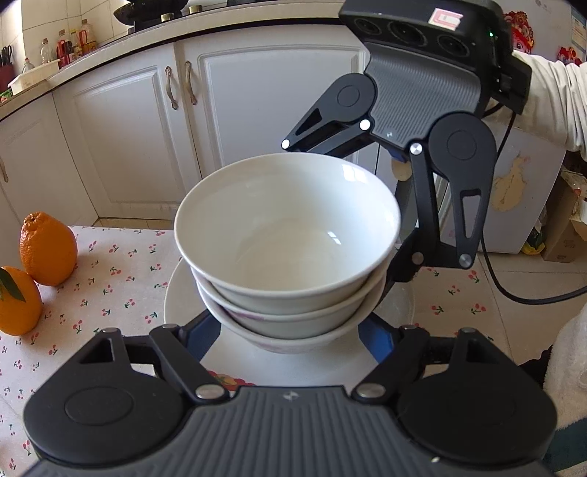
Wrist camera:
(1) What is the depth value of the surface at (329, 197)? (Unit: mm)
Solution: Its depth is about 161 mm.
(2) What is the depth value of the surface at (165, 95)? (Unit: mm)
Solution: Its depth is about 685 mm.
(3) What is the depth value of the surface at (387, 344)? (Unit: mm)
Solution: Its depth is about 108 mm.
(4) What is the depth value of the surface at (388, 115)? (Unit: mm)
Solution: Its depth is about 150 mm.
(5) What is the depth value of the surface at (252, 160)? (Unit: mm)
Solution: Its depth is about 159 mm.
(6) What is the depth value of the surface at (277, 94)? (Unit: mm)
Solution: Its depth is about 685 mm.
